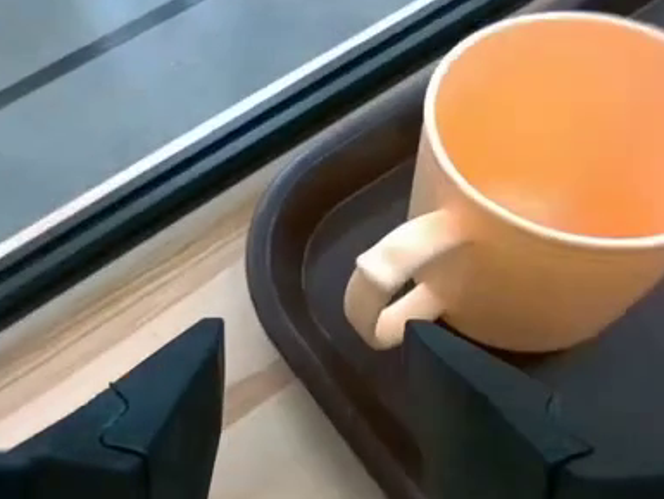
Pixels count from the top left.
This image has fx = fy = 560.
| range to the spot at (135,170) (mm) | 268 |
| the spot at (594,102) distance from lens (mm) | 192 |
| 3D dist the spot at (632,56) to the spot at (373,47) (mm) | 141 |
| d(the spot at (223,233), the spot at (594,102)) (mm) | 157 |
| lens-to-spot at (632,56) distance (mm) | 184 |
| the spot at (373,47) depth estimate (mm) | 296 |
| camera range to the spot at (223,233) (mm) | 259 |
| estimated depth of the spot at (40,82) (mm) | 1601 |
